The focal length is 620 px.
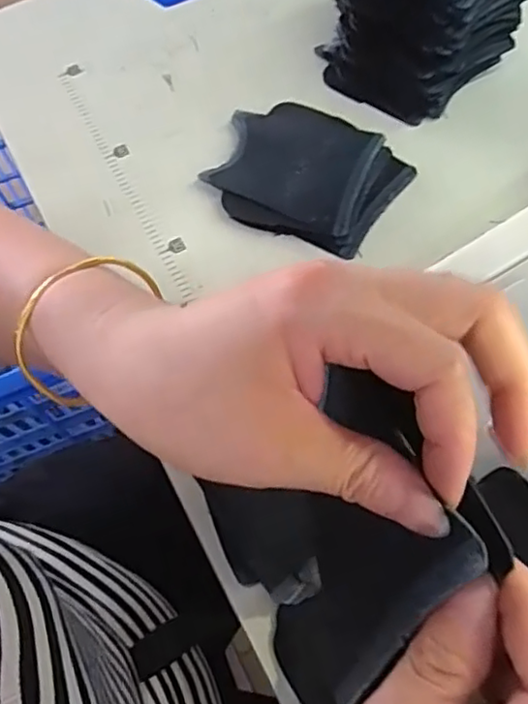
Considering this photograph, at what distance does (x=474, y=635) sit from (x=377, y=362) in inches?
3.18

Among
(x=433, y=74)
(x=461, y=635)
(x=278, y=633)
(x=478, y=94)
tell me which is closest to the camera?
(x=461, y=635)

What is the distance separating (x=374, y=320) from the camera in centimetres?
16.5

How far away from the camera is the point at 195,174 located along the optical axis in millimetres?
462

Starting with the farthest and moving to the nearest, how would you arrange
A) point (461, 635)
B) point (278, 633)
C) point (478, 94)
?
point (478, 94) > point (278, 633) > point (461, 635)

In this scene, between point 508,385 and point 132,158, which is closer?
point 508,385

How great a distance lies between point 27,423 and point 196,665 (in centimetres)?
39.2

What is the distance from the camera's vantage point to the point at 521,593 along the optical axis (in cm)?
16.7

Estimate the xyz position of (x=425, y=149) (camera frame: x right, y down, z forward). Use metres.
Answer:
(0.125, -0.157, 0.466)

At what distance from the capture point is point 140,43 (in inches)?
20.29

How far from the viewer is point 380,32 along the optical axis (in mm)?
437

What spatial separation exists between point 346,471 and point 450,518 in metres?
0.03

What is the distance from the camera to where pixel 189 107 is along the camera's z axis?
0.49 m

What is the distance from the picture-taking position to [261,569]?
32.2 centimetres

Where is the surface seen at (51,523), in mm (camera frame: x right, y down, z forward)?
(-160, 129, 479)

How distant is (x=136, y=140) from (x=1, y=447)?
0.40 metres

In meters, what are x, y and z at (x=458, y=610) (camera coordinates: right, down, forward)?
(0.056, 0.073, 0.175)

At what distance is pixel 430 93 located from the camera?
17.57 inches

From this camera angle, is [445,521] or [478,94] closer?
[445,521]

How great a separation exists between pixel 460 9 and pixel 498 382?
32.2cm

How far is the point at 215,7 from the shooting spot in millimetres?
529

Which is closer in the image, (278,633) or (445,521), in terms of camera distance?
(445,521)

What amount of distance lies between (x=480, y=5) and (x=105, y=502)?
452mm
